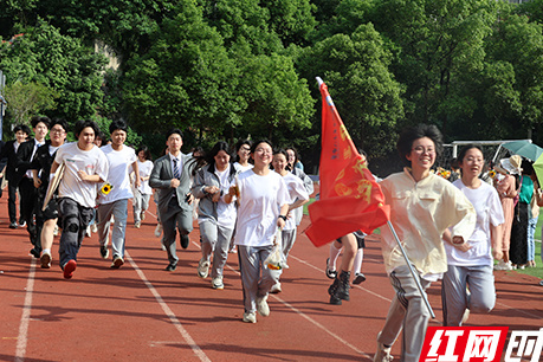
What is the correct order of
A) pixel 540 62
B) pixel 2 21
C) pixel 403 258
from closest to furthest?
pixel 403 258, pixel 540 62, pixel 2 21

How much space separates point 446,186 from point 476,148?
1.61 meters

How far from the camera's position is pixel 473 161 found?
7.02 m

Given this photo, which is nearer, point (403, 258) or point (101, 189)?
point (403, 258)

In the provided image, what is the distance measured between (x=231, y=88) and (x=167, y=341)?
39.9 m

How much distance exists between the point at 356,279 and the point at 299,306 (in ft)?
5.08

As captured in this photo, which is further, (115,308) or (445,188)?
(115,308)

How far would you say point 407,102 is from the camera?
4905cm

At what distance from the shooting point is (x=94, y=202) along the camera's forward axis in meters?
9.96

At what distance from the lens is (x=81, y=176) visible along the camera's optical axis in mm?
9700

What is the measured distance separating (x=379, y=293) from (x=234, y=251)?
444 cm

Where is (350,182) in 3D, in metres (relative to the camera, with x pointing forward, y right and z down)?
(5.87, 0.64, 0.01)

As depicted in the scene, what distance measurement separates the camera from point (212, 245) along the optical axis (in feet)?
33.3

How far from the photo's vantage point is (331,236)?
606 cm

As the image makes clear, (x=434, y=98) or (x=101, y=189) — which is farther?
(x=434, y=98)

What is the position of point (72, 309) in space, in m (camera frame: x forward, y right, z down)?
(8.05, -2.17, 1.40)

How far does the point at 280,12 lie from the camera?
53.9 m

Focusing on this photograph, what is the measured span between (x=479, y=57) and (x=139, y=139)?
2270 cm

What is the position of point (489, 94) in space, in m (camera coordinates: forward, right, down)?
(45.50, 13.72, -5.48)

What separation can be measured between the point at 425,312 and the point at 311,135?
47139 millimetres

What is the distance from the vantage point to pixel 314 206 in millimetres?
6379

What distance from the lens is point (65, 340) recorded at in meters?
6.71

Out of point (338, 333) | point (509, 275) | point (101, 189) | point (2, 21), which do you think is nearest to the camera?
point (338, 333)
